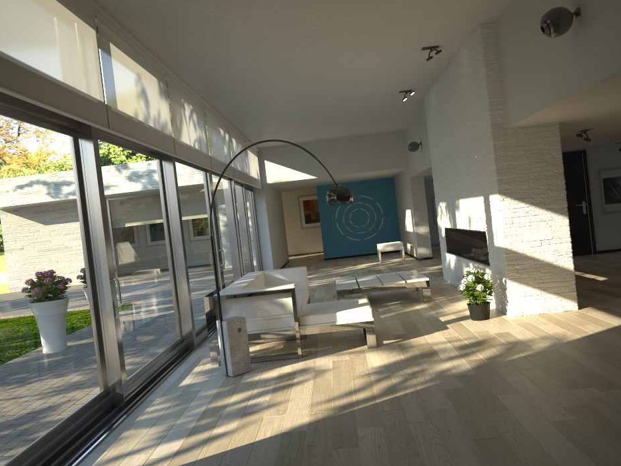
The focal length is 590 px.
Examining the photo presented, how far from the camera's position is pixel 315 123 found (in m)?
11.3

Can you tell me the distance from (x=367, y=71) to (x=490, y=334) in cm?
378

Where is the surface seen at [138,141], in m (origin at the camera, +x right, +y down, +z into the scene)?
(-1.48, -0.79, 5.09)

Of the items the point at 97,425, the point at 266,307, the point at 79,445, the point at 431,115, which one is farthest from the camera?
the point at 431,115

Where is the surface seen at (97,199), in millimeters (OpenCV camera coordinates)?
(-1596, -255, 4429)

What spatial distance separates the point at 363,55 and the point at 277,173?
732cm

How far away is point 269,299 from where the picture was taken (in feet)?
17.9

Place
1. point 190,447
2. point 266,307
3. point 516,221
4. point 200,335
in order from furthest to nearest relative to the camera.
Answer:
point 200,335 → point 516,221 → point 266,307 → point 190,447

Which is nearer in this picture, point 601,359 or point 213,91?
point 601,359

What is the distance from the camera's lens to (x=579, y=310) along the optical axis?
6.10 m

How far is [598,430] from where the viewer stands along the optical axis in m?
3.05

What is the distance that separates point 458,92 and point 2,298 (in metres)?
5.81

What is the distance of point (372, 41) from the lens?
6278mm

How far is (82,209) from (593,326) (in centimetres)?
447

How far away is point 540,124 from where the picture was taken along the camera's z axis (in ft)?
20.0

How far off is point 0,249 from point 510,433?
2.95m

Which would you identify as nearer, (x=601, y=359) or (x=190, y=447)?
(x=190, y=447)

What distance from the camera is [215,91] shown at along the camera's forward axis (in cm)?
774

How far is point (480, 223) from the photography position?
6997mm

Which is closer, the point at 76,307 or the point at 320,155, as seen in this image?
the point at 76,307

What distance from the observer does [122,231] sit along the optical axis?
494cm

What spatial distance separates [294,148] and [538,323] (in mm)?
9024

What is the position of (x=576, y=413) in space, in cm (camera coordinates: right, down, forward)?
(149, 101, 331)
